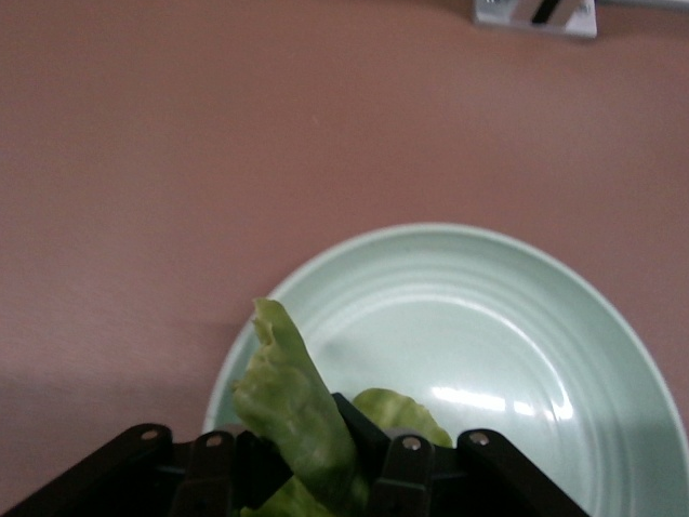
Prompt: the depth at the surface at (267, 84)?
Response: roughly 23.3 cm

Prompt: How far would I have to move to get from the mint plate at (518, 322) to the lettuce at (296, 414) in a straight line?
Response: roughly 12.6 cm

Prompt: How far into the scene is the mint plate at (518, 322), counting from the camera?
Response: roughly 19.1 cm

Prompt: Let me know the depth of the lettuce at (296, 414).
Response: roughly 10.6 cm

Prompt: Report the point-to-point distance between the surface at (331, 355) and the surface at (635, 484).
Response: roughly 13.7 cm

